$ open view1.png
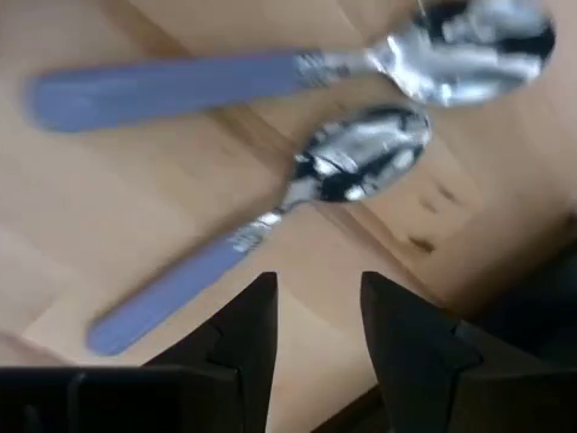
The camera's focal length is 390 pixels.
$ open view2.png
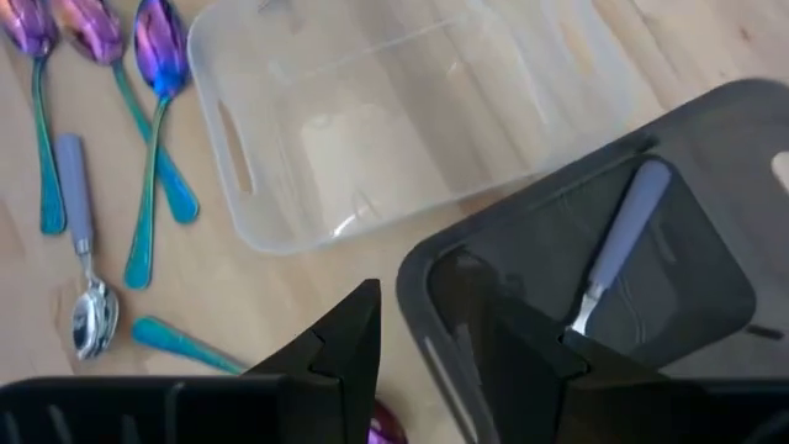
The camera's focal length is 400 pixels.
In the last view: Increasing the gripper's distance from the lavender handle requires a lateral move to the right.
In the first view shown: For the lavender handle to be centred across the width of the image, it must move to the right.
